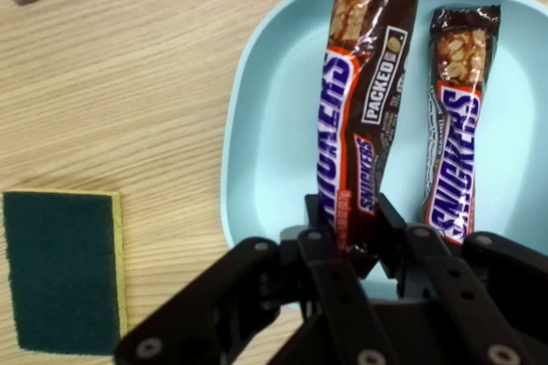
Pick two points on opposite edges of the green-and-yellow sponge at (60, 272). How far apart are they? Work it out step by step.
Physical size ≈ 7.3 cm
Opposite edges: (8, 276), (123, 269)
Size in pixels = √((123 - 8)² + (276 - 269)²) = 115 px
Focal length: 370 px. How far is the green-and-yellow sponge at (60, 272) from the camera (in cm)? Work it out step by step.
Depth = focal length · physical size / size in pixels = 370 · 7.3 / 115 = 23.5 cm
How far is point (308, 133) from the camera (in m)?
0.225
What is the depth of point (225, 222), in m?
0.208
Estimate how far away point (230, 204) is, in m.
0.210
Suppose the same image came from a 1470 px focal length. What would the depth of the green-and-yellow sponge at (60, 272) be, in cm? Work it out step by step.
Depth = focal length · physical size / size in pixels = 1470 · 7.3 / 115 = 93.3 cm
